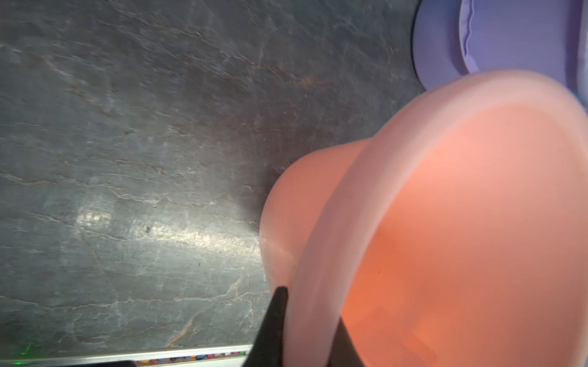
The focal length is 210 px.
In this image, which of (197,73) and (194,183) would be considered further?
(194,183)

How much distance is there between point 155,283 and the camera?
224 mm

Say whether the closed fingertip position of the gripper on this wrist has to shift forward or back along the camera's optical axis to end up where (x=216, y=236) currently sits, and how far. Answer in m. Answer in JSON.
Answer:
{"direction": "forward", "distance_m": 0.149}

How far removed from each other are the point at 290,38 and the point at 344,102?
0.101 meters

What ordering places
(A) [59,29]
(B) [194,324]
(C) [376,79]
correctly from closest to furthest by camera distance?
(A) [59,29]
(B) [194,324]
(C) [376,79]

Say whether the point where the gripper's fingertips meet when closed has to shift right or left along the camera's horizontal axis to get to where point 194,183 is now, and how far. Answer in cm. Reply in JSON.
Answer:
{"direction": "left", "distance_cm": 10.9}

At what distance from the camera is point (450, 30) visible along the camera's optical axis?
254 mm

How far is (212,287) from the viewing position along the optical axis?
256mm

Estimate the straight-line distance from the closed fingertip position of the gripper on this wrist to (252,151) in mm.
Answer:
176

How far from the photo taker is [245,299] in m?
0.280

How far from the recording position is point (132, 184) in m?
0.196

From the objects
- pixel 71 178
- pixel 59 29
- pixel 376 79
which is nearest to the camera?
pixel 59 29

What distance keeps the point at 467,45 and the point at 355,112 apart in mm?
141

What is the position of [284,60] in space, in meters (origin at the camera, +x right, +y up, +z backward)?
(-0.013, 0.129, -0.236)

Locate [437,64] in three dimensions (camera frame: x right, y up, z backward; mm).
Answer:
(202, 156, -295)

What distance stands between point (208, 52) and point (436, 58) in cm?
29.9

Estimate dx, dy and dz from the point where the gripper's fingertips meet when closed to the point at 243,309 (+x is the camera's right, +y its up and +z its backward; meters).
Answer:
(-0.071, -0.115, -0.187)

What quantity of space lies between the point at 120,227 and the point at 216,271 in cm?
10.9

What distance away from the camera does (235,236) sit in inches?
10.02

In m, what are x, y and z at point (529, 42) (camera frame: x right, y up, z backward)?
(0.235, 0.131, -0.207)

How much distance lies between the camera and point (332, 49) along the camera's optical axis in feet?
0.851

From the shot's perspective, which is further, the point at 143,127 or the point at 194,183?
the point at 194,183

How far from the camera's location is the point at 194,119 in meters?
0.208

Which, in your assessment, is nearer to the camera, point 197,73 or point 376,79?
point 197,73

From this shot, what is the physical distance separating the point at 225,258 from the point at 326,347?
22.3cm

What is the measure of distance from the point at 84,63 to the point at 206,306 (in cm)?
25.9

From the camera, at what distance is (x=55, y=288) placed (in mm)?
187
